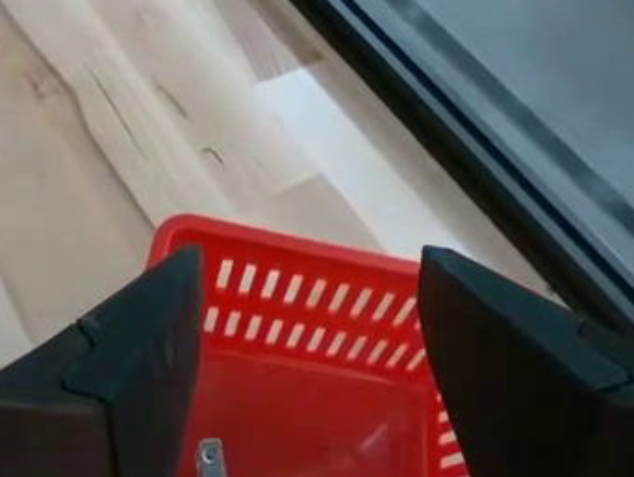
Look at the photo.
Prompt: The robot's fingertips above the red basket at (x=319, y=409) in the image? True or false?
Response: true

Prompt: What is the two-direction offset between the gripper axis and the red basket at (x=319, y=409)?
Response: right: 7 mm, then down: 86 mm

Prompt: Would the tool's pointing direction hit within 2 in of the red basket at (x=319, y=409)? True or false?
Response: false

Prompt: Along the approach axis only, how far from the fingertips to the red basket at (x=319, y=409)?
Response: about 62 mm

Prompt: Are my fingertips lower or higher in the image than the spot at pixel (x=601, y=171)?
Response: lower

